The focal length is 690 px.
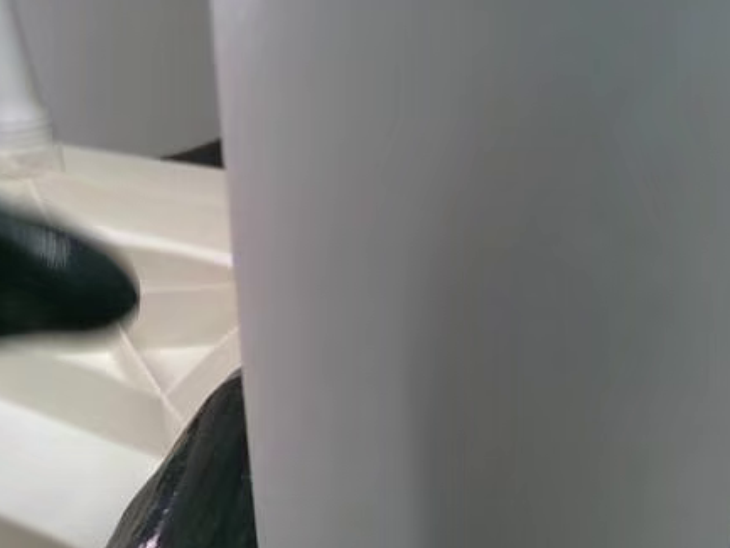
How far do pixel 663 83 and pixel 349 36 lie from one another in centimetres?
2.0

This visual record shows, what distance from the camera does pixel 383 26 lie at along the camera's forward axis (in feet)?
0.145

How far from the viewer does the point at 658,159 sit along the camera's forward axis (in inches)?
1.79

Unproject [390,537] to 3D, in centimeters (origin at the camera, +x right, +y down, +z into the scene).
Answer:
(0.2, 2.1, 5.2)

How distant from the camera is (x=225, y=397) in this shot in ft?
0.226

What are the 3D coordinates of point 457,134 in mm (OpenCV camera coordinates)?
(6, -9, 45)

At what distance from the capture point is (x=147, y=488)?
6.5cm

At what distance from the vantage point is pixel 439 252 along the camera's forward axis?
1.94 inches

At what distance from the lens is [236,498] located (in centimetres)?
6.0

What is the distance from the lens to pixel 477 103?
0.146 ft

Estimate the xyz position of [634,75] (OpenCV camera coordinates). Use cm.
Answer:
(1.7, -1.3, 4.3)

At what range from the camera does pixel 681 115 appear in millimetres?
44

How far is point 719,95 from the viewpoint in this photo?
44mm
